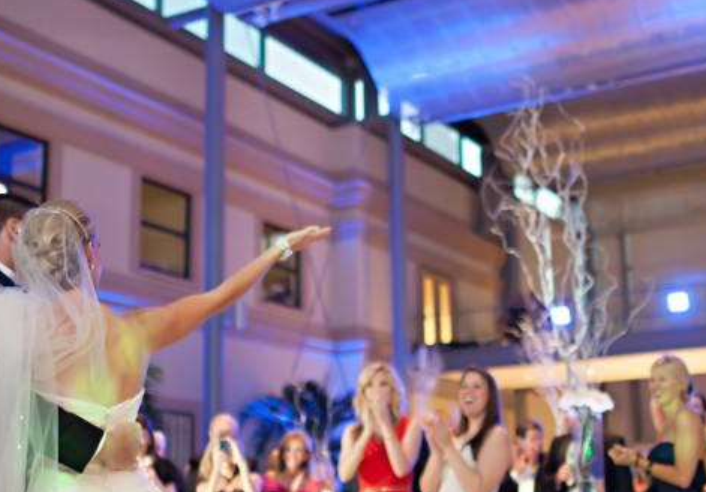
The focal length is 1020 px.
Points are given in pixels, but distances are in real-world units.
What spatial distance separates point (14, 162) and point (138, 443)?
10.1 meters

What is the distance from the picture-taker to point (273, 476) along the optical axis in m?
7.25

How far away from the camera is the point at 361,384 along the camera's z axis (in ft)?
16.3

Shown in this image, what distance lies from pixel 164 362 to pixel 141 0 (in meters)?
4.73

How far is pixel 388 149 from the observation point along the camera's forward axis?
55.9 feet

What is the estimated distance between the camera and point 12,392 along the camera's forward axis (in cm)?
249

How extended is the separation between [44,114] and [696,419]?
976cm

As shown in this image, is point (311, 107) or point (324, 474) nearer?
point (324, 474)

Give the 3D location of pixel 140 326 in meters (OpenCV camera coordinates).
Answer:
(-0.54, 0.21, 2.71)

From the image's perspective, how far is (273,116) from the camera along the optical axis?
15817 mm

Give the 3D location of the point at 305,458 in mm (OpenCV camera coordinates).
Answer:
(-320, 1449, 6958)

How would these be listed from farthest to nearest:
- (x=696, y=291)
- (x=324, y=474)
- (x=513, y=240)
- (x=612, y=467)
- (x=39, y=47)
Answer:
(x=513, y=240)
(x=696, y=291)
(x=39, y=47)
(x=324, y=474)
(x=612, y=467)

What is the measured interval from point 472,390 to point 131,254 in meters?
8.94

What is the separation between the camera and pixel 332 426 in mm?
14483

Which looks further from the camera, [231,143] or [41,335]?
[231,143]

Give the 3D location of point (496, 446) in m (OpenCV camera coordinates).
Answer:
(0.64, 0.89, 4.46)

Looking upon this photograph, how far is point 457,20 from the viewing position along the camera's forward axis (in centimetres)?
1286

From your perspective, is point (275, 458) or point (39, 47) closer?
point (275, 458)

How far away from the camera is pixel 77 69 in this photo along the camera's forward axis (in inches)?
498

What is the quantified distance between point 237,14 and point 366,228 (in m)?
5.33

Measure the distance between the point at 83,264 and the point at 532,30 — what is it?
422 inches

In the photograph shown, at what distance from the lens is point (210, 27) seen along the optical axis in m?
12.8

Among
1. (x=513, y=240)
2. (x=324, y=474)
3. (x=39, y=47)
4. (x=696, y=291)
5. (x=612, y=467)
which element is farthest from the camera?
(x=513, y=240)
